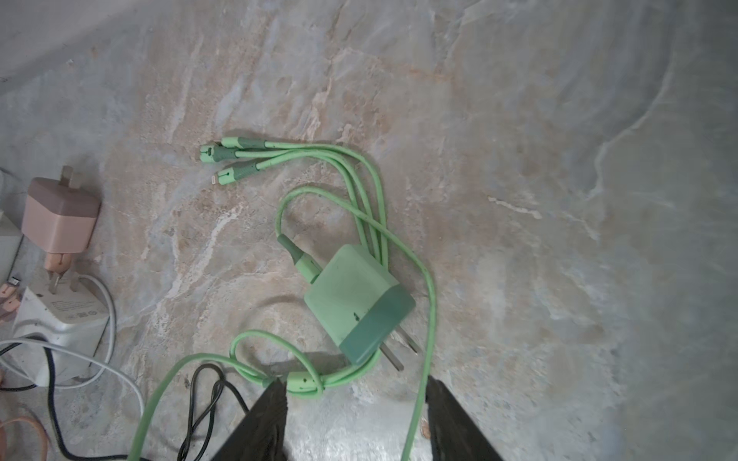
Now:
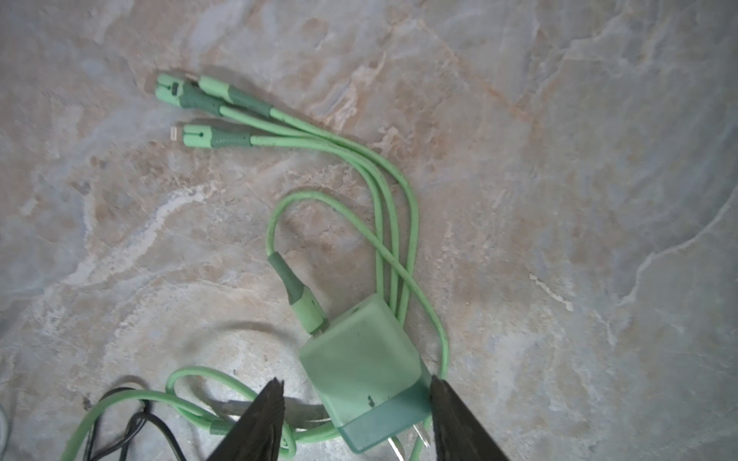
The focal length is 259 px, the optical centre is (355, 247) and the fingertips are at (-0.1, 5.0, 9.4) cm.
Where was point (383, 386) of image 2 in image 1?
[362, 302]
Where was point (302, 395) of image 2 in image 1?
[326, 348]
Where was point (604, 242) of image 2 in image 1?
[551, 148]
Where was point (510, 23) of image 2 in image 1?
[412, 20]
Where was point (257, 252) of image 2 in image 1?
[274, 243]
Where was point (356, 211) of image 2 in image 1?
[335, 191]
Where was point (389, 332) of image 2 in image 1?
[360, 262]
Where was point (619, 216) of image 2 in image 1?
[556, 121]
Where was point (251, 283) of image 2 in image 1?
[275, 267]
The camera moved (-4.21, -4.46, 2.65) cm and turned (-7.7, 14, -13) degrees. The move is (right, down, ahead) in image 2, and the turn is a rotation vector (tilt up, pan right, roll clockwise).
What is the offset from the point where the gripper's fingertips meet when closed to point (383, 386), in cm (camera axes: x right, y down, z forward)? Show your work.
In image 1: (362, 302)
Lens distortion: small
Corrected for the turn = (362, 302) rotated by (7.7, -14, 13) degrees = (290, 261)
Parallax in y = 261 - 386 = -125 px
Pixels from centre = 261 - 247 = 14 px
Depth = (focal length * move down - pixels from centre * move ahead) / parallax = (259 * (-4.46) - 14 * 2.65) / (-125) = (-1155.14 - 37.1) / (-125) = -1192.24 / (-125) = 9.5 cm
Right of the camera: about 1.0 cm
Down from the camera: about 4.8 cm
Offset = (right, down, depth) - fingertips = (1.0, 4.8, 9.5) - (-0.1, 5.0, 9.4) = (1.1, -0.2, 0.1) cm
If I closed now, would that point be between the fingertips? yes
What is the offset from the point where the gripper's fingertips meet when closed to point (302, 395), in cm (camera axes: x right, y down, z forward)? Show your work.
In image 1: (326, 348)
Lens distortion: small
Corrected for the turn = (326, 348) rotated by (7.7, -14, 13) degrees = (243, 299)
Parallax in y = 299 - 395 = -96 px
Pixels from centre = 299 - 247 = 52 px
Depth = (focal length * move down - pixels from centre * move ahead) / parallax = (259 * (-4.46) - 52 * 2.65) / (-96) = (-1155.14 - 137.8) / (-96) = -1292.94 / (-96) = 13.5 cm
Right of the camera: about -2.7 cm
Down from the camera: about 7.2 cm
Offset = (right, down, depth) - fingertips = (-2.7, 7.2, 13.5) - (-0.1, 5.0, 9.4) = (-2.6, 2.2, 4.1) cm
If I closed now, would that point be between the fingertips? no
